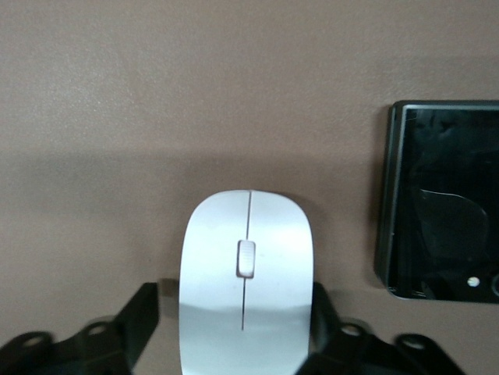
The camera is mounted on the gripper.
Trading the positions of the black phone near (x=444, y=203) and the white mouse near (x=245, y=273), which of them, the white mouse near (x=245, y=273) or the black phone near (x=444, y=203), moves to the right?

the white mouse

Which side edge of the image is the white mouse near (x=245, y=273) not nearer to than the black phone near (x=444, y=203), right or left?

right

